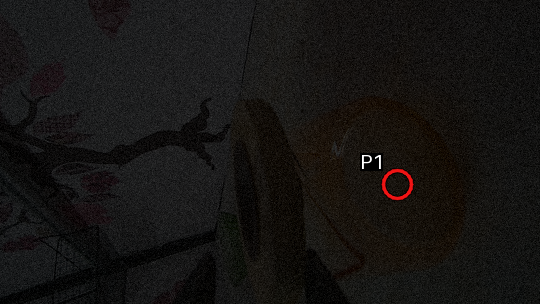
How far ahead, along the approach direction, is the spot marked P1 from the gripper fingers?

About 63 mm along the axis.

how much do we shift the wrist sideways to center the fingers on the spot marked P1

Something like 96 mm right.

